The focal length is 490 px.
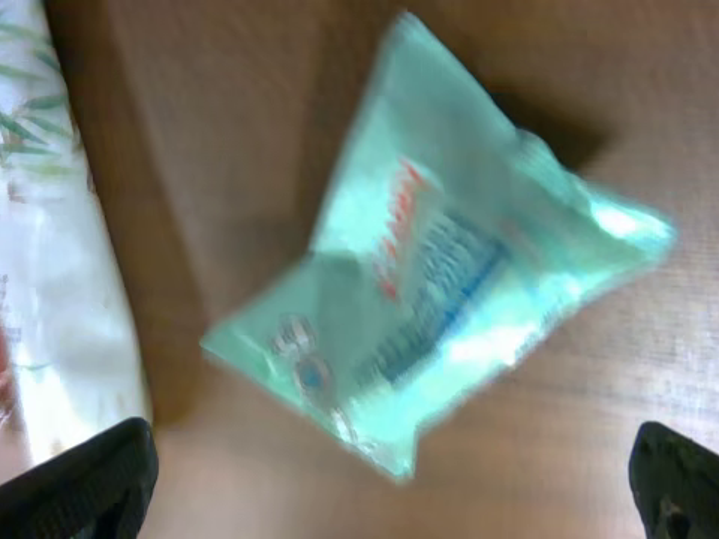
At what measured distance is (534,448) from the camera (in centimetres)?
19.7

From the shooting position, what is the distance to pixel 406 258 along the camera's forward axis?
126 mm

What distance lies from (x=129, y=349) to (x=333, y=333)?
0.118 m

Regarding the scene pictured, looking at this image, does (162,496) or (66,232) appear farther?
(162,496)

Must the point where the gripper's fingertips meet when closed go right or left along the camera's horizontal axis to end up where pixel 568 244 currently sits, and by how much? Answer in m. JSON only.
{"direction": "right", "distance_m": 0.044}

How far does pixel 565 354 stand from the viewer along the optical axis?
6.70 inches

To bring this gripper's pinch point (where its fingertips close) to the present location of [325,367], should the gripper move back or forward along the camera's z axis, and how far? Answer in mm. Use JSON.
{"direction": "forward", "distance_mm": 47}

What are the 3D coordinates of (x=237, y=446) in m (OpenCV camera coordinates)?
(-0.061, 0.089, 0.247)

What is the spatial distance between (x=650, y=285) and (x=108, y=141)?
0.191 meters

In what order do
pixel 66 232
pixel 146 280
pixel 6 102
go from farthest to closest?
pixel 146 280
pixel 66 232
pixel 6 102

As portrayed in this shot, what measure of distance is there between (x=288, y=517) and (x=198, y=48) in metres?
0.235

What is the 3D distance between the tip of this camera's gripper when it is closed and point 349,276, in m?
0.056

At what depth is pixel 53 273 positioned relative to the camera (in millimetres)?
185

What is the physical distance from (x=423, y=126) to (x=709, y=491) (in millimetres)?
92

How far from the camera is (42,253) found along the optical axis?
18.1cm

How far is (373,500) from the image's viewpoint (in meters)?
0.241

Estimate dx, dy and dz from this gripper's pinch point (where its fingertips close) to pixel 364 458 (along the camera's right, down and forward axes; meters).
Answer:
(-0.003, 0.054, 0.133)

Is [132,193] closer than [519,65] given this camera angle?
No

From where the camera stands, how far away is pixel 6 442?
11.93 inches

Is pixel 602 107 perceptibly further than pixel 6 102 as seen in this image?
No

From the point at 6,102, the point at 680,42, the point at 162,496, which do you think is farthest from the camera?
the point at 162,496

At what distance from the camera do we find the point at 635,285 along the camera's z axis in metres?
0.151

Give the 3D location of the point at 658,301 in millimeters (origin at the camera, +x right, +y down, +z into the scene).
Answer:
(97, 10, 151)

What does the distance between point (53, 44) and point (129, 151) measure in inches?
1.53

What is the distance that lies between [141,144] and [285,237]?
0.059 metres

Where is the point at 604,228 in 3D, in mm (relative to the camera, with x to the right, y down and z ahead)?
(59, -10, 113)

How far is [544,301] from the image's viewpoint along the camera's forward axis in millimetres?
115
